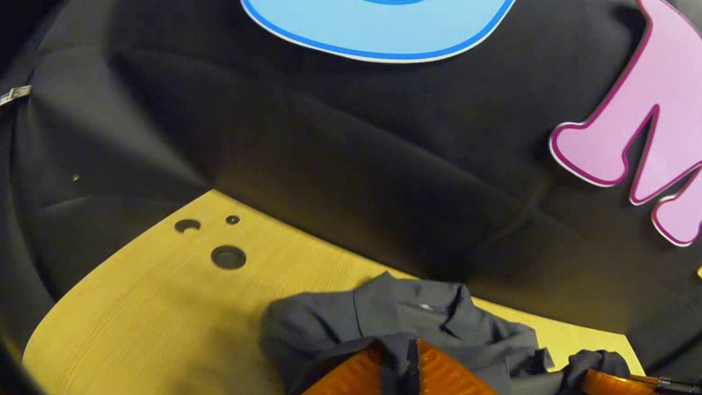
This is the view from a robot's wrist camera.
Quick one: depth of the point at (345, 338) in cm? 33cm
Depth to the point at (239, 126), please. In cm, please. 37cm
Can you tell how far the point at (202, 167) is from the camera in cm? 47cm
